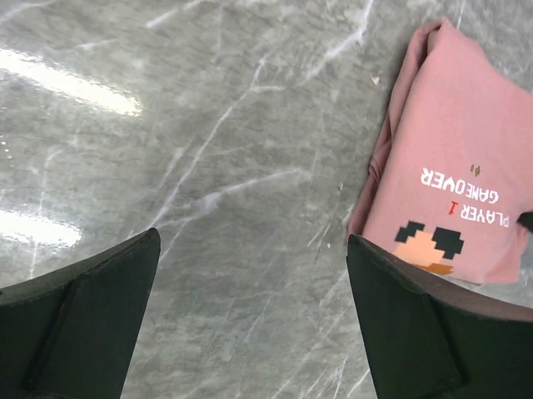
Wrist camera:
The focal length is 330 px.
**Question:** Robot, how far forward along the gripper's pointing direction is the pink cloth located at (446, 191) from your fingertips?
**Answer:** About 0.11 m.

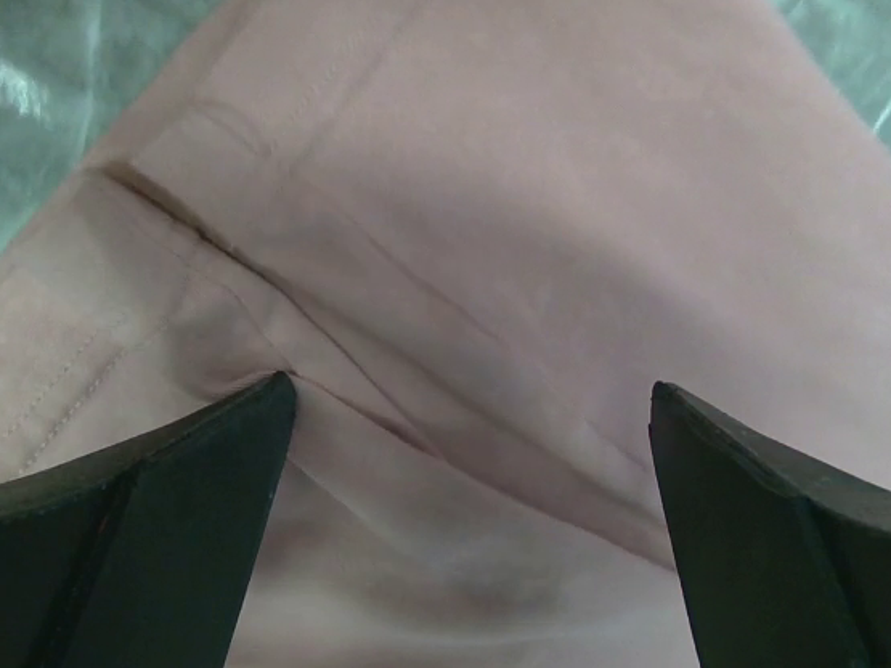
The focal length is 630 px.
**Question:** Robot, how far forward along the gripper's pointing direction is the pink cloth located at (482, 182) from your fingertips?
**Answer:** About 0.05 m.

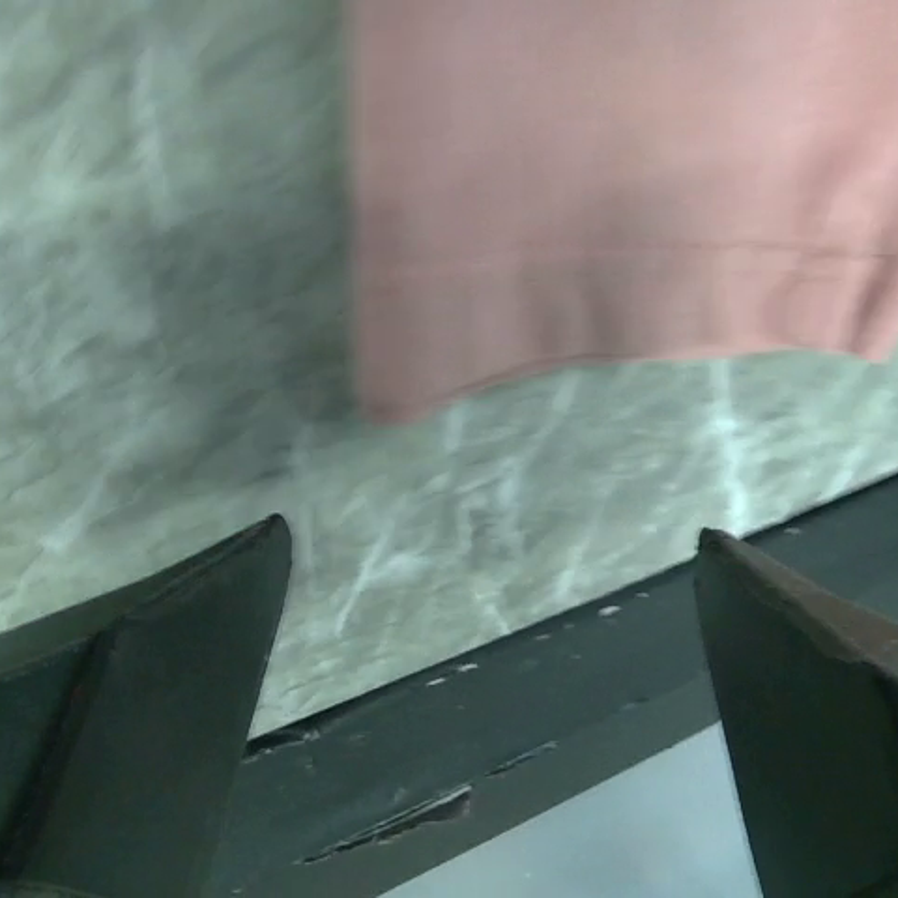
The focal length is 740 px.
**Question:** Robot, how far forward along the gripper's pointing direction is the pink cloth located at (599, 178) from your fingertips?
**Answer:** About 0.06 m.

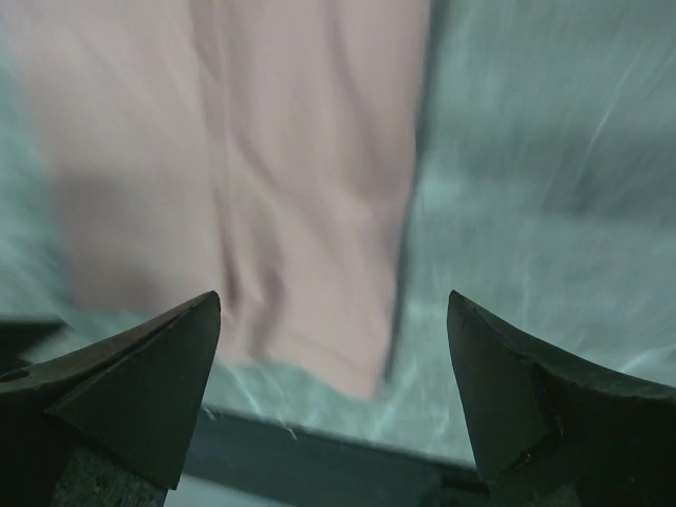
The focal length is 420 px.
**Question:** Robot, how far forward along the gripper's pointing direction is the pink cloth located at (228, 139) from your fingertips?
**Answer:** About 0.10 m.

